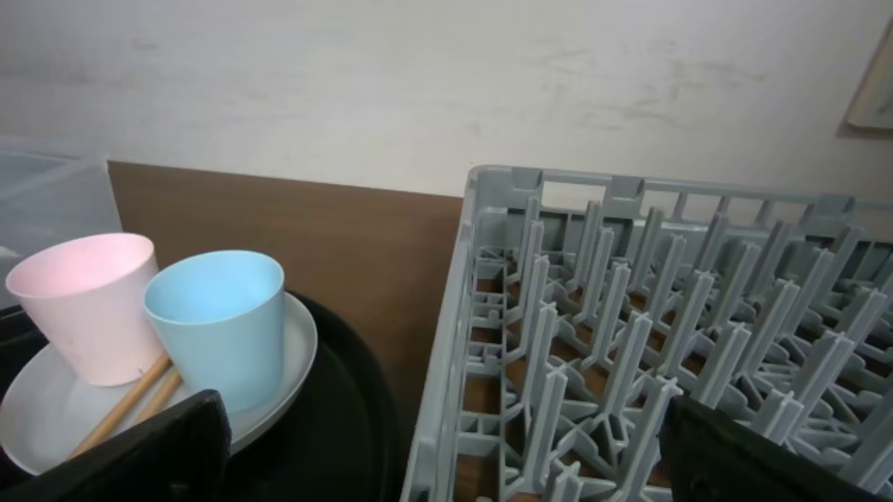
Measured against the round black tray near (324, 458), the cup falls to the left in the image.
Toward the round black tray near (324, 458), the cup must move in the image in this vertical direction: down.
